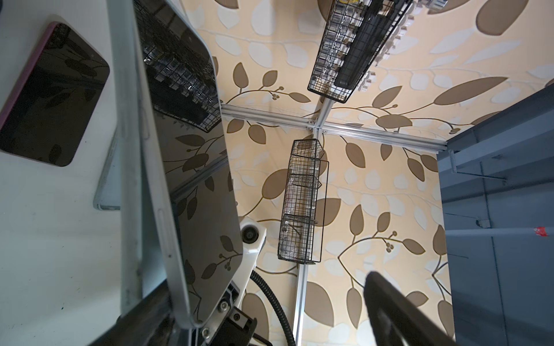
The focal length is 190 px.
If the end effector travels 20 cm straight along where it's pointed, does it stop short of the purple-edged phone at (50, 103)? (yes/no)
No.
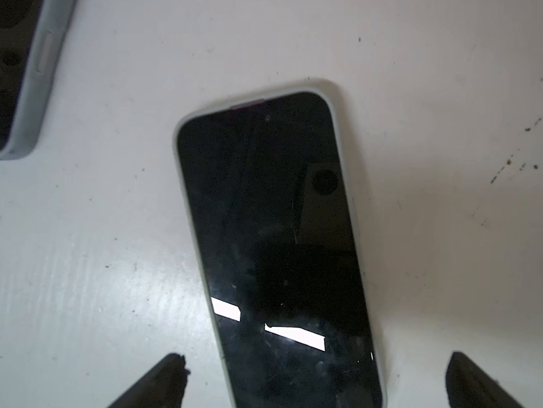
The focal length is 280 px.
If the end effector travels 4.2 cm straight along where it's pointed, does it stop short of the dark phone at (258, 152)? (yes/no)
Yes.
